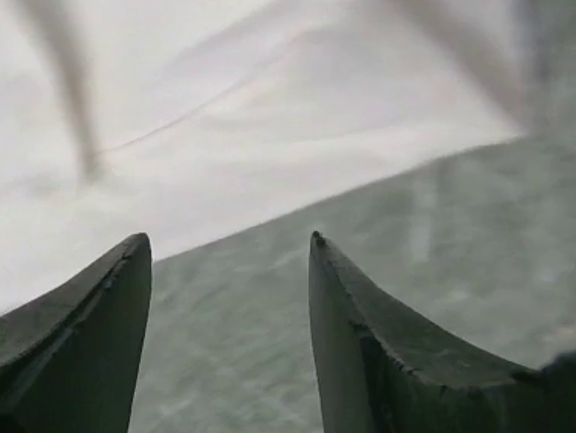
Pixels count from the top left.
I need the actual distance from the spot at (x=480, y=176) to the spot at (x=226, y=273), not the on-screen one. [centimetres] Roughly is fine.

12 centimetres

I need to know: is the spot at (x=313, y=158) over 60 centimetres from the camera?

no

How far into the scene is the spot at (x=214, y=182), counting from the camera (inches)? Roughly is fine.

10 inches

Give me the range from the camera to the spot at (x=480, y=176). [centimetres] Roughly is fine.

24 centimetres

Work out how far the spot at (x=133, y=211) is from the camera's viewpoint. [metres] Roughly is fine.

0.27 metres

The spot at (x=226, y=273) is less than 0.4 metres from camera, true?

yes

